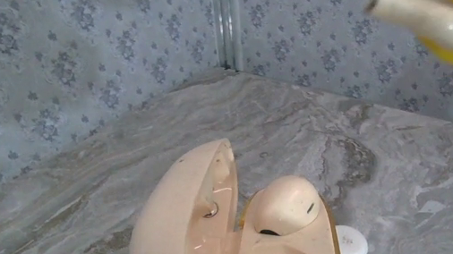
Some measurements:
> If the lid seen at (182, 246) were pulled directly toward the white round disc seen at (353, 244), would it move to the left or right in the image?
right
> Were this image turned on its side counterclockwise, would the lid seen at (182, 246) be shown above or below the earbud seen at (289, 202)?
below
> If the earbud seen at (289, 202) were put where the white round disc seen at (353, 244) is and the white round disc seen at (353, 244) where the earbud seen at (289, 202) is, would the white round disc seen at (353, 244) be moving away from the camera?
no
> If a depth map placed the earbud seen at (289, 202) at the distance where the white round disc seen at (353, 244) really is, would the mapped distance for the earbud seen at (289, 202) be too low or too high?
too high
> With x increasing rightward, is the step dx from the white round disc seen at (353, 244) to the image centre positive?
no
